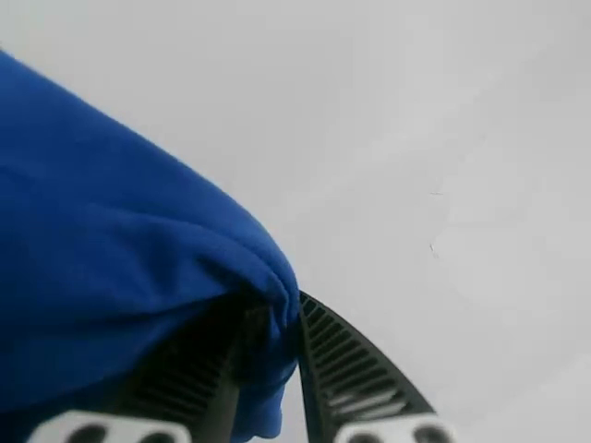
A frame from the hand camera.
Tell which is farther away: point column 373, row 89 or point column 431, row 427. Point column 373, row 89
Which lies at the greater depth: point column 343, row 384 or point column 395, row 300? Point column 395, row 300
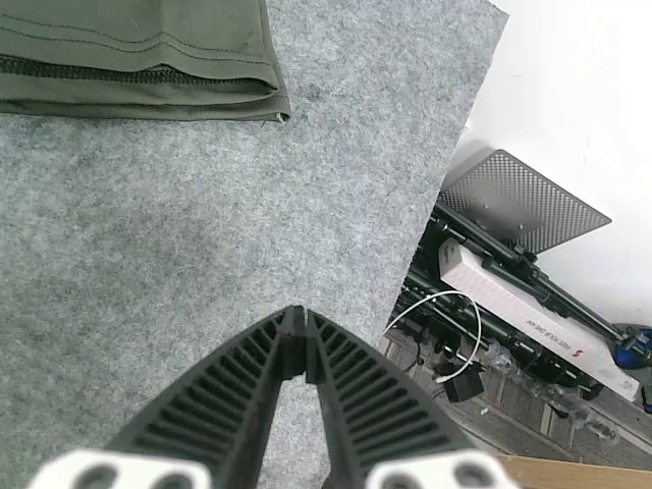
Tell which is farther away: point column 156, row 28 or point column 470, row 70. Point column 470, row 70
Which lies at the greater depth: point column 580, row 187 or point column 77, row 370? Point column 580, row 187
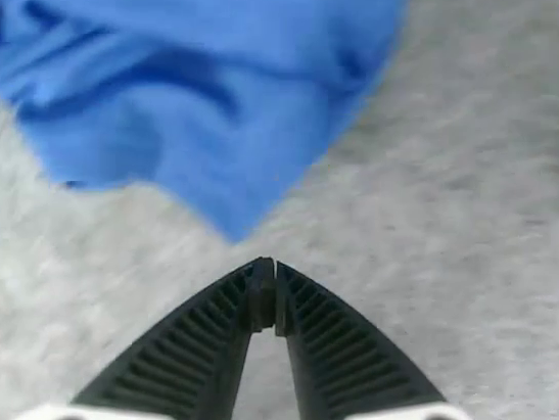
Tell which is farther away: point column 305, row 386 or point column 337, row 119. Point column 337, row 119
